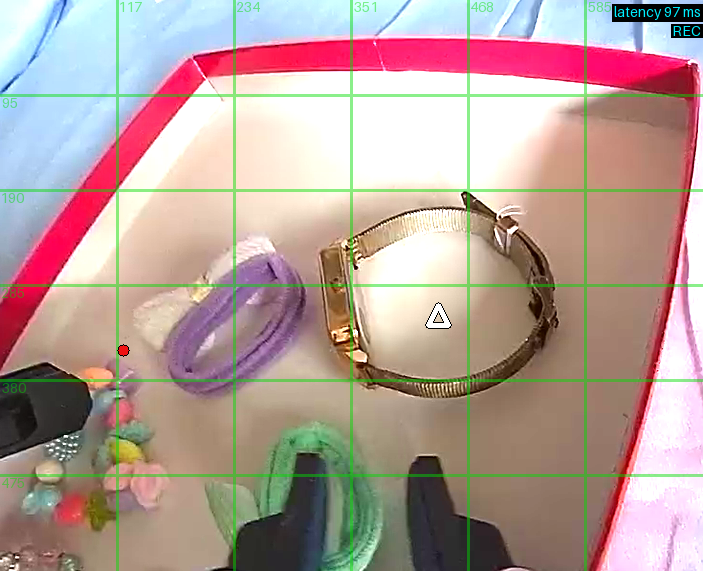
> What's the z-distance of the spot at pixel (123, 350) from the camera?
About 7.7 inches
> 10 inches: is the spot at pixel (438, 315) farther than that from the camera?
Nope
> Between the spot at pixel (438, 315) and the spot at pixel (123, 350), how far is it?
About 4.4 inches
